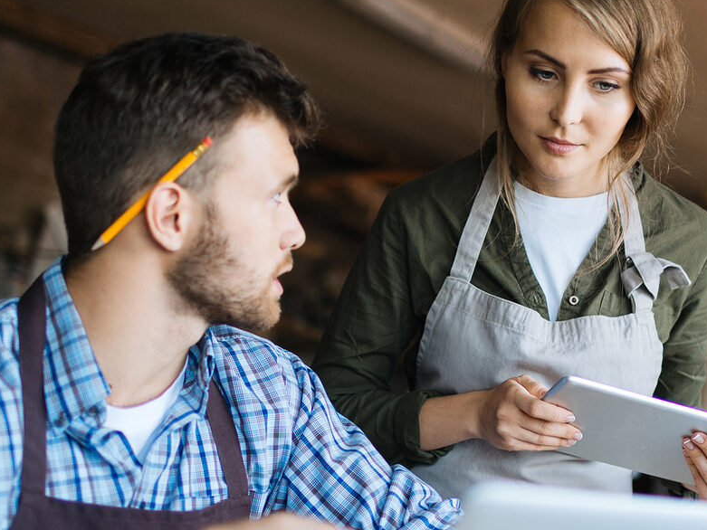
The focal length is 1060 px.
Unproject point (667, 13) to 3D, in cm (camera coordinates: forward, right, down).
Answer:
(187, 56, -45)

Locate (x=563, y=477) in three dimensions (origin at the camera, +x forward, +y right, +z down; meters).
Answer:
(1.95, 0.39, 0.39)

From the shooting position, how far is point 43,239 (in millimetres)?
5471

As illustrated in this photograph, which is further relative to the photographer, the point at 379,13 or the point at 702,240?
the point at 379,13

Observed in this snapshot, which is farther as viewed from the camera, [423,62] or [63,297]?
[423,62]

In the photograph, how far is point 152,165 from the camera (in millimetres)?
1395

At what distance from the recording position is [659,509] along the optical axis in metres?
0.83

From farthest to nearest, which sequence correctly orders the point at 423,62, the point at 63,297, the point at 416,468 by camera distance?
the point at 423,62, the point at 416,468, the point at 63,297

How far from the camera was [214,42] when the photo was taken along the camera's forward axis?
4.79 feet

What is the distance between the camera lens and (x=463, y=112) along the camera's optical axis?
5.77 m

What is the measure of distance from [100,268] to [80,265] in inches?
1.2

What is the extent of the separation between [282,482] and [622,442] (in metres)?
0.54

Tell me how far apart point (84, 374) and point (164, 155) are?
300mm

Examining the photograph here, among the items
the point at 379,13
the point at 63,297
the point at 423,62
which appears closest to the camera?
the point at 63,297

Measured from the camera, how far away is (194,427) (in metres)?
1.46

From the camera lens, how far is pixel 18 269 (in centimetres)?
534

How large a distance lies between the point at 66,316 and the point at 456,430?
2.47 ft

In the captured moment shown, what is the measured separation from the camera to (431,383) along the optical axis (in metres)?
2.03

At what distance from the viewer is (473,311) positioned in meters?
1.94

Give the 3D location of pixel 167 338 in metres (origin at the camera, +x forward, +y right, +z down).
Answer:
(1.42, -0.24, 0.10)

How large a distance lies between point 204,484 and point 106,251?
13.2 inches

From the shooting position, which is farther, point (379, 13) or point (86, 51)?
point (86, 51)

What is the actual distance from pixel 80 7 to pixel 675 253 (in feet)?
12.7
